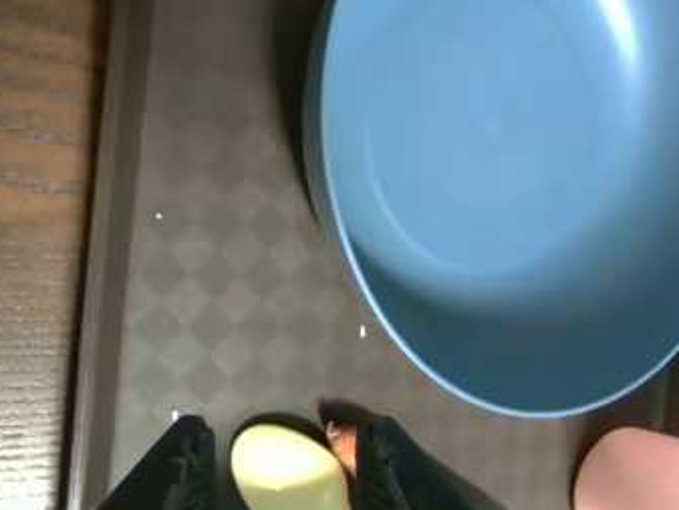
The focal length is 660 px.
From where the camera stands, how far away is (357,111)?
23.0 cm

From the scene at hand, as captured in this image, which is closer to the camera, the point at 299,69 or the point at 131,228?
the point at 131,228

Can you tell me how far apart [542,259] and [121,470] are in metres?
0.187

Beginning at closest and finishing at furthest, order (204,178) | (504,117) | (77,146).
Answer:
1. (77,146)
2. (204,178)
3. (504,117)

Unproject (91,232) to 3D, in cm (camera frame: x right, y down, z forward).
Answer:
(-7.6, -0.7, 19.4)

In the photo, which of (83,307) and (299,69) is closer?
(83,307)

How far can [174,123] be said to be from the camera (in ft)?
0.667

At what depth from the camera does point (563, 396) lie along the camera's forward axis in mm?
241

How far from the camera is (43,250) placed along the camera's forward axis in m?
0.189

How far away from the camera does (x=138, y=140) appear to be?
19.8cm

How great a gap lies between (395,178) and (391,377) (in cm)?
7.7

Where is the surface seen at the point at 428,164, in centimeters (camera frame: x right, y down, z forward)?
(3.3, -3.5, 25.2)

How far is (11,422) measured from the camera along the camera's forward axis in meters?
0.190

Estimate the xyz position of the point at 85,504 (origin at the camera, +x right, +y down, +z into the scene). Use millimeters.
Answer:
(-80, 79, 203)

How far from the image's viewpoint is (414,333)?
22.5 cm

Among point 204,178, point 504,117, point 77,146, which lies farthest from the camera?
point 504,117

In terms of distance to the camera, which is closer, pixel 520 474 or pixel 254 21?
pixel 254 21

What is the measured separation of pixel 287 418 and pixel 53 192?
112mm

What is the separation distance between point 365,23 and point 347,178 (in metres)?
0.054

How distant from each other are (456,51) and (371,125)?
0.161 feet

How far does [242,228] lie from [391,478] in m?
0.152

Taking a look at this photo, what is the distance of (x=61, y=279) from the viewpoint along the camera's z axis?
19.3 cm

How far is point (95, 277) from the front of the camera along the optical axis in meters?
0.197
